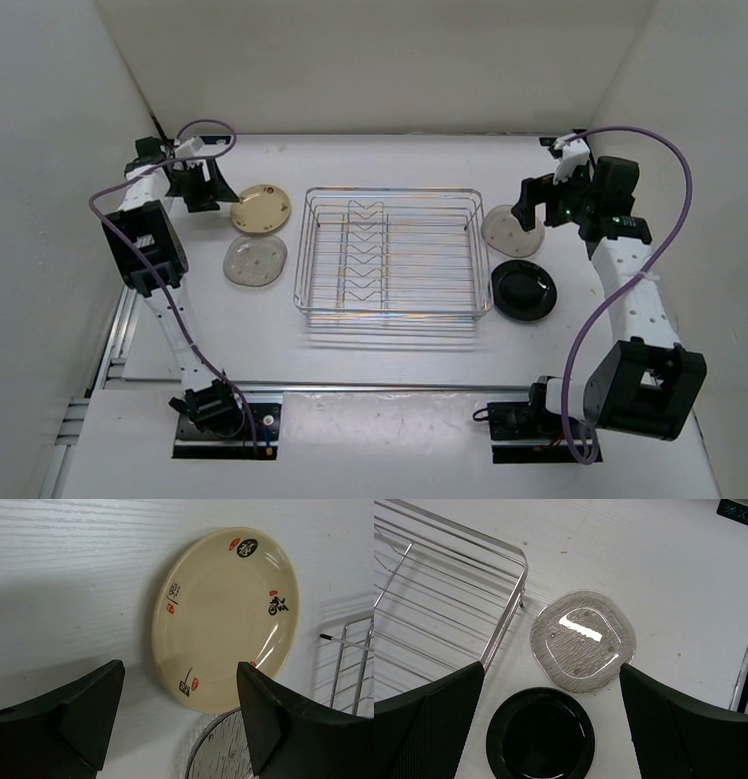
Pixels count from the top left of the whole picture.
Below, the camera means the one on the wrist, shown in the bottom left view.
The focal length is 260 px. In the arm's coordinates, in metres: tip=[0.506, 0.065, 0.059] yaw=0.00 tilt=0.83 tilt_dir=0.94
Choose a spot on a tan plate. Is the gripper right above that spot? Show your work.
Tan plate: pixel (225, 616)
Spot straight below the gripper: (151, 650)
Error right in the picture ≈ 0.074 m
Error up in the picture ≈ 0.016 m
Picture right, in the arm's axes = (cos(yaw), sin(yaw)) = (cos(0.00), sin(0.00)) = (1.000, 0.000)
Picture up, in the arm's axes = (-sin(yaw), cos(yaw)) = (0.000, 1.000)
Move = error right · picture right + error up · picture up = 0.074 · (1.000, 0.000) + 0.016 · (0.000, 1.000) = (0.074, 0.016) m
New position = tip + move = (0.506, 0.065) + (0.074, 0.016) = (0.580, 0.081) m
Distance to move = √(0.074² + 0.016²) = 0.076 m
Lined up (within 0.02 m)? 0.076 ≥ 0.02, so no
